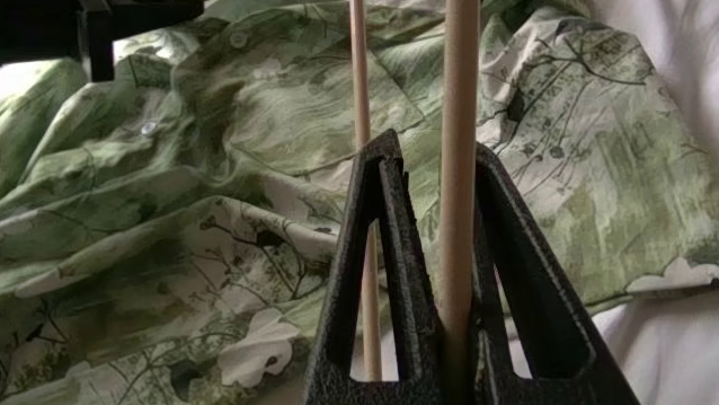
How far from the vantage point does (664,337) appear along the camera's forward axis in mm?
330

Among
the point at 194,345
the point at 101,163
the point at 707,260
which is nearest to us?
the point at 707,260

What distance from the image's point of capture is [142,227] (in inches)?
17.43

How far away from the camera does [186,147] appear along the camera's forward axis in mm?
504

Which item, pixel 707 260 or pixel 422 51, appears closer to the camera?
pixel 707 260

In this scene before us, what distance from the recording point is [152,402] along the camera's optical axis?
397mm

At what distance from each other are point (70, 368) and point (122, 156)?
0.522 feet

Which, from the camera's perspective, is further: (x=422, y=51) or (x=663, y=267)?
(x=422, y=51)

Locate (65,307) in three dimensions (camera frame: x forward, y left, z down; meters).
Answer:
(0.456, 0.184, 0.065)

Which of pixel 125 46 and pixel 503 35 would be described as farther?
pixel 125 46

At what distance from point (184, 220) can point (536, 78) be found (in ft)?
0.742

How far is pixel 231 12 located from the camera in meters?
0.547

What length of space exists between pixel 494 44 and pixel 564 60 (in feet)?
0.176

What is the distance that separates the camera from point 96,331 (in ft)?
1.453

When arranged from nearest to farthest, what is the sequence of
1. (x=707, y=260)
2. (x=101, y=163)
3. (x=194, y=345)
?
(x=707, y=260)
(x=194, y=345)
(x=101, y=163)

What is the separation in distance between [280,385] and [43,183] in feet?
0.776

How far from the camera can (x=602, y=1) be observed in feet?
1.533

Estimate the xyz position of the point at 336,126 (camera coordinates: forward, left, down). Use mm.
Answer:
(476, 15, -50)

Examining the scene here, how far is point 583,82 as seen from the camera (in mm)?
393

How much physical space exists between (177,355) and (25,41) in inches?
8.76

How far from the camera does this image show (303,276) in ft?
1.378

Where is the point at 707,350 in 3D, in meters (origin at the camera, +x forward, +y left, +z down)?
(0.322, -0.156, 0.066)

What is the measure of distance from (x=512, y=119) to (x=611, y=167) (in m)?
0.066
